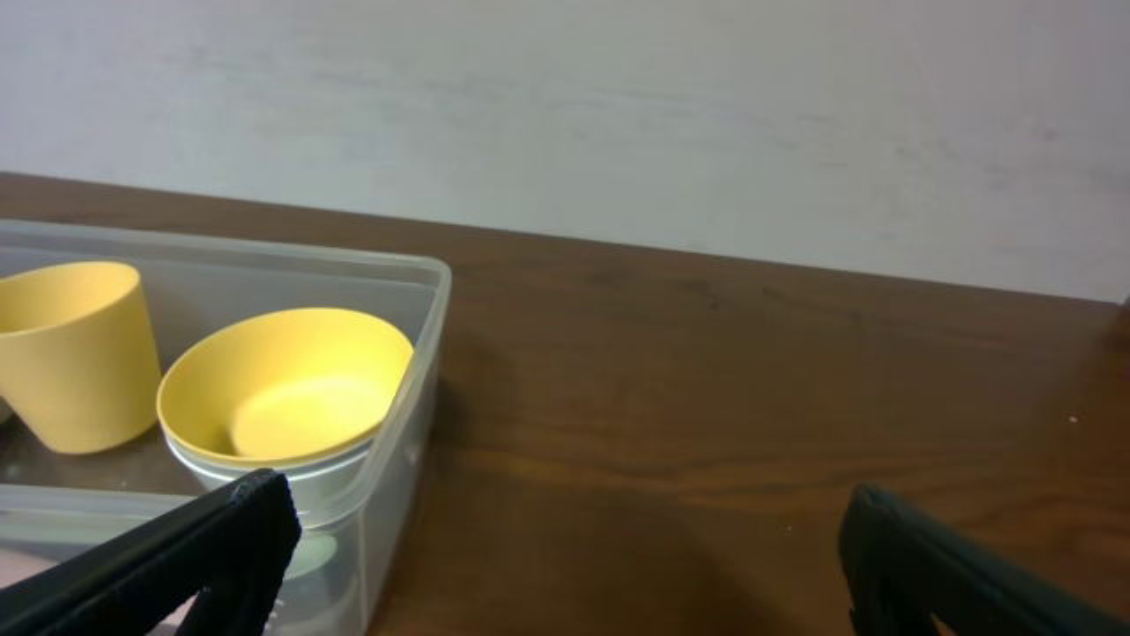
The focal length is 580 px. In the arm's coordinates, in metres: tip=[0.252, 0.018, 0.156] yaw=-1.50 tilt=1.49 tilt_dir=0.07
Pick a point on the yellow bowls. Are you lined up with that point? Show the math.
Yellow bowls: pixel (281, 398)
Going straight down, the gripper lands: below the picture
Error right in the picture: about -0.158 m
Error up in the picture: about 0.201 m
Picture right, in the arm's axes = (cos(yaw), sin(yaw)) = (cos(-1.50), sin(-1.50)) = (0.071, -0.997)
Picture up, in the arm's axes = (-sin(yaw), cos(yaw)) = (0.997, 0.071)
Move = error right * picture right + error up * picture up = -0.158 * (0.071, -0.997) + 0.201 * (0.997, 0.071) = (0.189, 0.172) m
Target = tip + move = (0.252, 0.018) + (0.189, 0.172) = (0.441, 0.190) m
Length of the move = sqrt(0.189^2 + 0.172^2) = 0.256 m
Lined up (within 0.02 m)? 0.256 >= 0.02, so no
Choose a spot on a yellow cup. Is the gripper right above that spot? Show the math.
Yellow cup: pixel (73, 354)
Going straight down, the gripper lands: below the picture
Error right in the picture: about -0.232 m
Error up in the picture: about 0.163 m
Picture right, in the arm's axes = (cos(yaw), sin(yaw)) = (cos(-1.50), sin(-1.50)) = (0.071, -0.997)
Picture up, in the arm's axes = (-sin(yaw), cos(yaw)) = (0.997, 0.071)
Move = error right * picture right + error up * picture up = -0.232 * (0.071, -0.997) + 0.163 * (0.997, 0.071) = (0.146, 0.243) m
Target = tip + move = (0.252, 0.018) + (0.146, 0.243) = (0.398, 0.261) m
Length of the move = sqrt(0.146^2 + 0.243^2) = 0.283 m
Lined up (within 0.02 m)? 0.283 >= 0.02, so no
